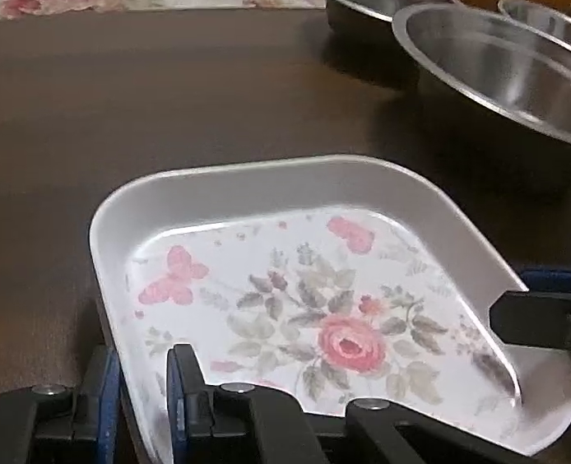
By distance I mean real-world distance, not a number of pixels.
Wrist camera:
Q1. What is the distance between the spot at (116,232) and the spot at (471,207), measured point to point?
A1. About 0.194 m.

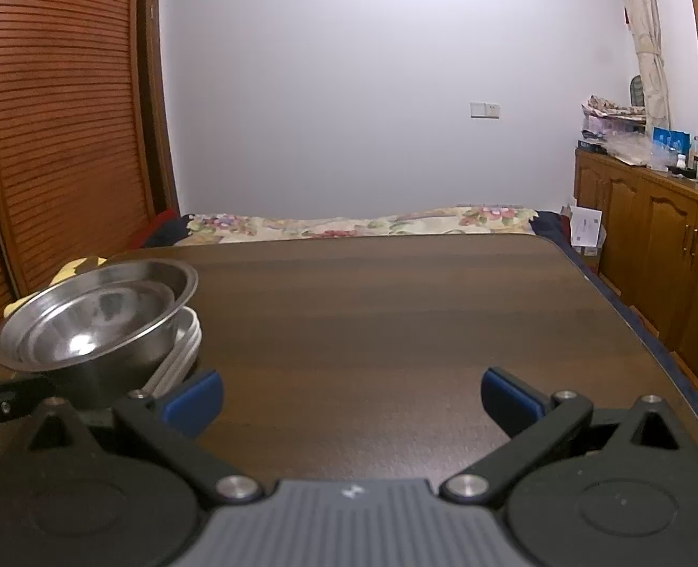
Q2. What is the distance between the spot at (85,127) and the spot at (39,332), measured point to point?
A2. About 1.069 m.

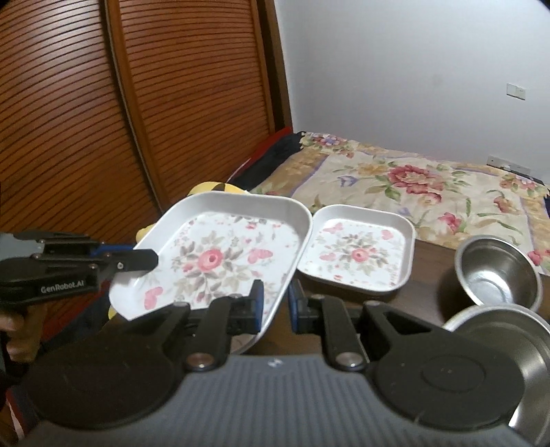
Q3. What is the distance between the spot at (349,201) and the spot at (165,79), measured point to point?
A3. About 0.783 m.

